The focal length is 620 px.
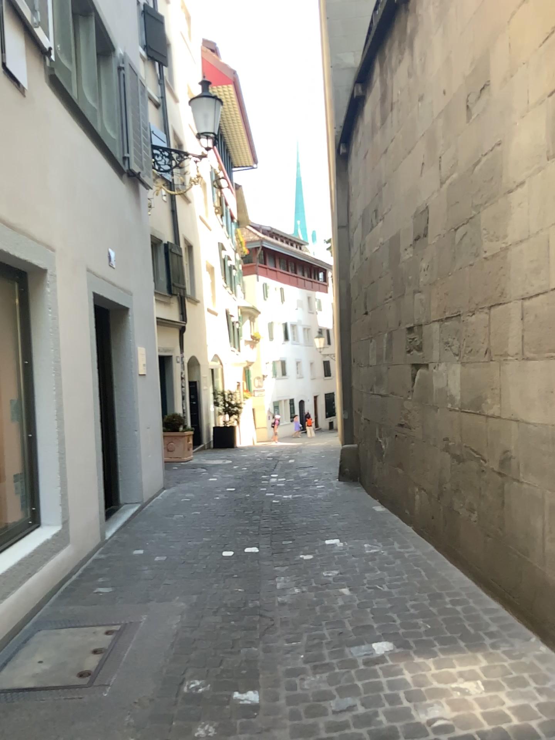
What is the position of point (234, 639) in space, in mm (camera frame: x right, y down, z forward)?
(-225, 1373, 3119)

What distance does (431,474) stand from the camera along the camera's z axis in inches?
175

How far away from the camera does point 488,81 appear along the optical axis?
10.9ft

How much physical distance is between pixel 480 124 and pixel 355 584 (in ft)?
9.17

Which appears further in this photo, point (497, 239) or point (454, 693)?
point (497, 239)

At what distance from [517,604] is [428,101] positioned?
3404 millimetres

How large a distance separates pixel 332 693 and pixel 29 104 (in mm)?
3747

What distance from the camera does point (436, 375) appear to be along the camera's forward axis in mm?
4332

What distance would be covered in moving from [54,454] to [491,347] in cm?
281

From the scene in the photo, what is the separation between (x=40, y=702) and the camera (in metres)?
2.56

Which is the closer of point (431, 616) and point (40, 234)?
point (431, 616)

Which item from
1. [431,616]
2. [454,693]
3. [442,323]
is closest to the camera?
[454,693]

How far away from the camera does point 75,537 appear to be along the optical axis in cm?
424

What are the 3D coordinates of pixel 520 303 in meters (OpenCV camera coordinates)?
(1.15, -0.31, 2.94)

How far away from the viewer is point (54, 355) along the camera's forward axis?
13.5 ft

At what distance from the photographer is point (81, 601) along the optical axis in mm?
3674

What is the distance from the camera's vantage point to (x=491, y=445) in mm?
3324

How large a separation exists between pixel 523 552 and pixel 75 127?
14.6 ft

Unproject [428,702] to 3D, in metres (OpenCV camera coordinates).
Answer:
(0.58, 1.30, 2.38)

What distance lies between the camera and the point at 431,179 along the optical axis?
4.37 meters

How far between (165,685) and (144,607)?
93cm

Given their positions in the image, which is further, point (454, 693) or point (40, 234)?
point (40, 234)

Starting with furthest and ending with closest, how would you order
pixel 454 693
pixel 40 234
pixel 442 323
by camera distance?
pixel 442 323 > pixel 40 234 > pixel 454 693
